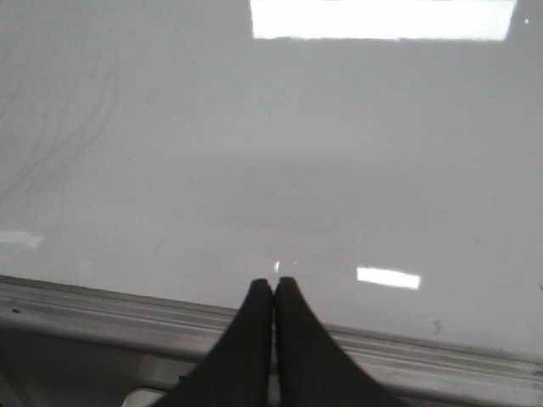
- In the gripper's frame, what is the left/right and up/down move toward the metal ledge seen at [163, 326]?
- Left 4.4 centimetres, down 3.6 centimetres.
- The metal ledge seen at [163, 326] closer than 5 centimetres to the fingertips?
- No.
